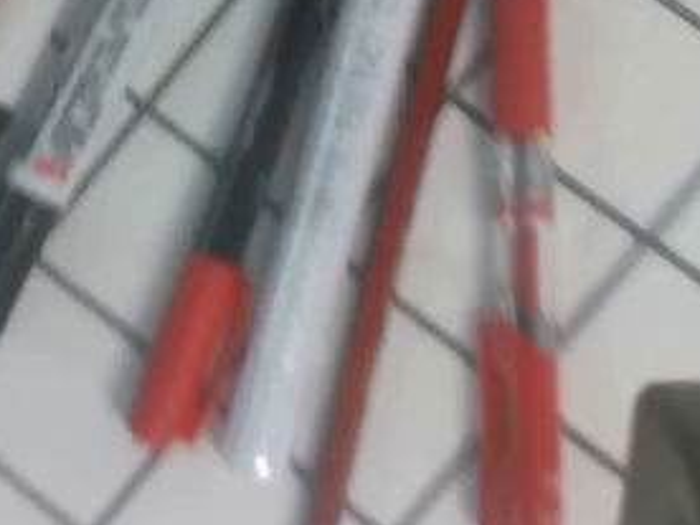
- If you stretched a string from the surface at (102, 336) straight to the white pen near (356, 84), how long would it be in centimeters? A rough figure will do.
- Roughly 8 centimetres.
- Can you tell how far the surface at (79, 107) is from the camera in centimeters? A rough figure will do.
- Roughly 31 centimetres.
- What's the distance between the thin red pencil near (424, 138) and the surface at (155, 166) in centimeters? A rough figure will do.
- Roughly 6 centimetres.
